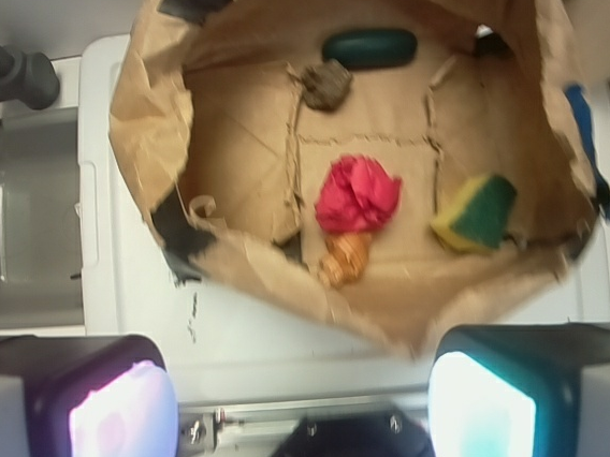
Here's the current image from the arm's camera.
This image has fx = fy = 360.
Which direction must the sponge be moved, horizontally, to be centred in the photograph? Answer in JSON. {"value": "left"}
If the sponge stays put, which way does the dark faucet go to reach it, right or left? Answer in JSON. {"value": "right"}
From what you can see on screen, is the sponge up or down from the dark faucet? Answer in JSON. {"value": "down"}
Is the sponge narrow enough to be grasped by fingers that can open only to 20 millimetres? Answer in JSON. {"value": false}
